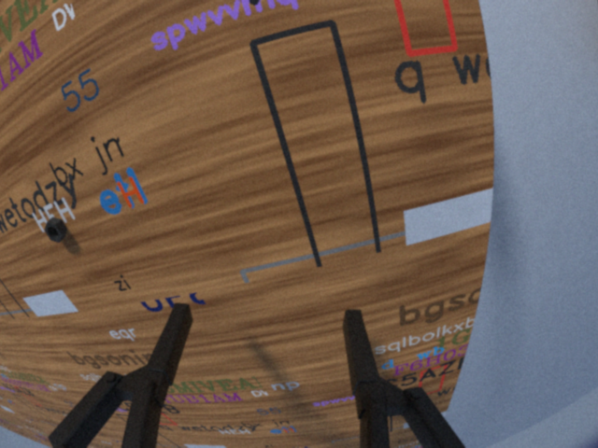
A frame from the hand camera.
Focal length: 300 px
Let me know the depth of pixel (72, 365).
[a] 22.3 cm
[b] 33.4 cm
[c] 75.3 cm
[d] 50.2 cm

a

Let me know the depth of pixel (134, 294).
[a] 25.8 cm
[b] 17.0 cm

b

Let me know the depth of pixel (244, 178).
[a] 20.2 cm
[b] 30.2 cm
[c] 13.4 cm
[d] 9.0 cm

c

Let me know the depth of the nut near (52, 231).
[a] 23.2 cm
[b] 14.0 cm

b

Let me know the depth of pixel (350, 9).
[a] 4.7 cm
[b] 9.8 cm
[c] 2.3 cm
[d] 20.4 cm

b

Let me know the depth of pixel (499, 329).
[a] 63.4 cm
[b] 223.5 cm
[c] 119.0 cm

c

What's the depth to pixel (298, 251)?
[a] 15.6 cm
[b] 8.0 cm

a

